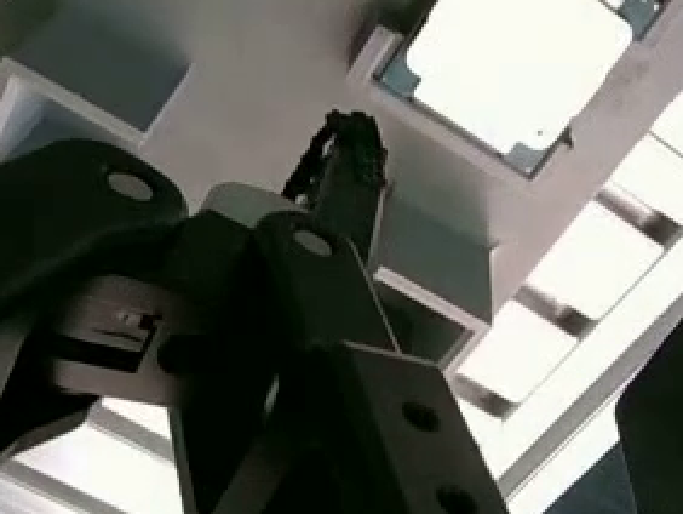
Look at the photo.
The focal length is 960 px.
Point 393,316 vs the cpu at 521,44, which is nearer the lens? the cpu at 521,44
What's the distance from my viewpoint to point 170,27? roughly 25.0 cm
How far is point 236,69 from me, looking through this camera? roughly 25.3 cm
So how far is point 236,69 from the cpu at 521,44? roughly 7.4 cm
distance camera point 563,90 roughly 23.0 cm
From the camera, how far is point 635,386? roughly 15.1 cm
